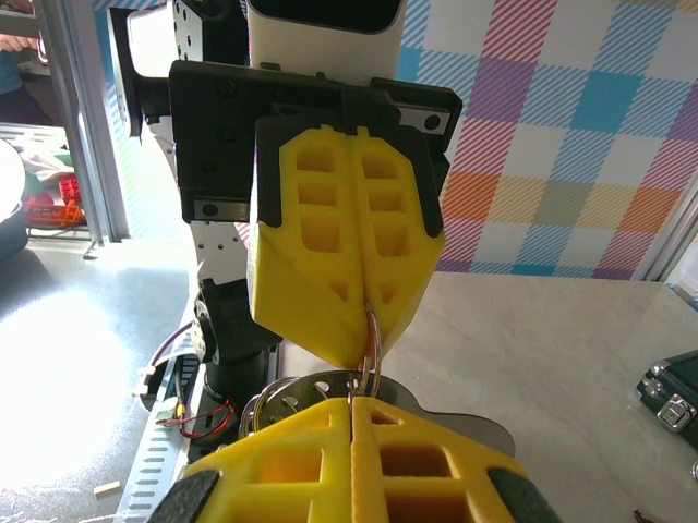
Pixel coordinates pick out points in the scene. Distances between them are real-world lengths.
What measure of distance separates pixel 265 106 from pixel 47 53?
58.6 cm

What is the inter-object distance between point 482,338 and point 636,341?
24.8cm

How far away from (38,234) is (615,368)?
2.985 ft

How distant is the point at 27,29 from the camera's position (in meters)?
0.634

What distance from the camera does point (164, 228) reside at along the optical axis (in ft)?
2.354

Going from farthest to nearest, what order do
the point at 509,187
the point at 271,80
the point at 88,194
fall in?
the point at 509,187 > the point at 88,194 > the point at 271,80

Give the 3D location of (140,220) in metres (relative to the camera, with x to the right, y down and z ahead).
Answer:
(-0.338, -0.070, 0.707)

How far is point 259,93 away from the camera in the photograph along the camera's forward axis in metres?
0.131

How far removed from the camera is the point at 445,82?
2.043ft

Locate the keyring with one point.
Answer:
(371, 339)

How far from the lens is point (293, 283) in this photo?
0.336ft

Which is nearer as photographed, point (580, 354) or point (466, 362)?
point (466, 362)

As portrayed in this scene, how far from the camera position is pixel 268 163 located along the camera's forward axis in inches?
4.43

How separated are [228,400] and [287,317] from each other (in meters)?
0.383

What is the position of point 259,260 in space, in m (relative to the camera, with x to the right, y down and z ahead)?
(-0.021, -0.001, 0.105)

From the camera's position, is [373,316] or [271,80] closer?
[373,316]

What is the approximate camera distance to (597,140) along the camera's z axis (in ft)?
2.280

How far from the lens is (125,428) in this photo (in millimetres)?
432
